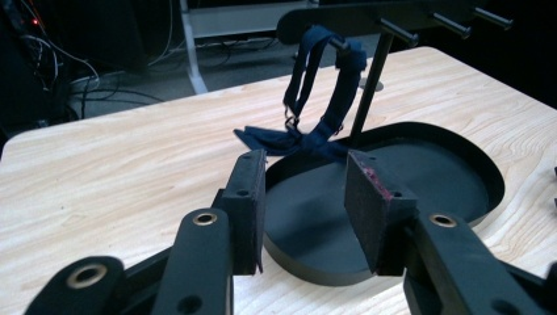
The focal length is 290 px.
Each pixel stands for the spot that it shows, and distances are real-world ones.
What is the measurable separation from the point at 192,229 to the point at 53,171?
0.366 metres

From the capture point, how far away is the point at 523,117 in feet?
1.526

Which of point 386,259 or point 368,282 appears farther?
point 368,282

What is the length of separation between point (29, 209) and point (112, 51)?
1.426 meters

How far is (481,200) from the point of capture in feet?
1.096

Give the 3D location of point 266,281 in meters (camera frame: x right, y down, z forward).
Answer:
(-0.010, 0.113, 0.258)

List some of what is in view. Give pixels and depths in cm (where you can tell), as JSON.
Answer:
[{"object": "tray", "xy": [421, 163], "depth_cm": 37.3}, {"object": "strap", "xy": [322, 99]}]

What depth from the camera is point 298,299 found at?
0.248m

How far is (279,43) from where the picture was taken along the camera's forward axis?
2066 mm

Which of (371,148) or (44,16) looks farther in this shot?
(44,16)

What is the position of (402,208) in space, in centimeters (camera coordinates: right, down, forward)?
(3.2, 1.3, 7.2)

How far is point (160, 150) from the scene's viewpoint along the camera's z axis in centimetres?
36.9

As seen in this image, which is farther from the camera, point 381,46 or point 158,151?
point 158,151

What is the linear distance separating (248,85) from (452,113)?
34.1 centimetres

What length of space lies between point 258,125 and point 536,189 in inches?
14.52

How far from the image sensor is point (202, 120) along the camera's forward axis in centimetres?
41.7

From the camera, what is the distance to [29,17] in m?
1.390

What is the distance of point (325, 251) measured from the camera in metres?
0.280
